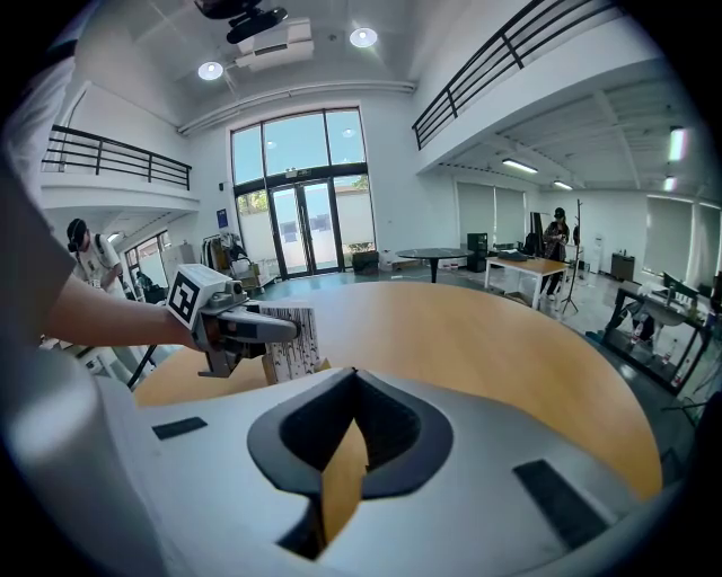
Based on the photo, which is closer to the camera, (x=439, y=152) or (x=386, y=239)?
(x=439, y=152)

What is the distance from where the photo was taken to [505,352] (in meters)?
0.226

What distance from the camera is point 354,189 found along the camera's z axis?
12.426 ft

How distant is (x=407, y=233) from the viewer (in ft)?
13.045

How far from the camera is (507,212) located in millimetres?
4018

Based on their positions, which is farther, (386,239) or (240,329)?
(386,239)

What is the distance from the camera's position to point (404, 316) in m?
0.414

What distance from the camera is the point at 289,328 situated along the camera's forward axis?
0.627 ft

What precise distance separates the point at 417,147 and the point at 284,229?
3880mm

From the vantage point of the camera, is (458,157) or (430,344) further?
(458,157)

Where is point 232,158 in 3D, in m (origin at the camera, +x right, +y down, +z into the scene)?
(-3.161, -3.356, 3.144)

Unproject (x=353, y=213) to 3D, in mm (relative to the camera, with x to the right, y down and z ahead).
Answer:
(-66, -1849, 3965)

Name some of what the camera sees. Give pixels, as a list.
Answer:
- small wooden holder (322, 366)

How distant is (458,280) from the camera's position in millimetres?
3189

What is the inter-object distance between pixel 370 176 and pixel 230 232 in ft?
11.887

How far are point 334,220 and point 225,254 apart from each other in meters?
2.731

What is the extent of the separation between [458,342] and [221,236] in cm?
468.4

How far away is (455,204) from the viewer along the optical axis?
12.554 ft
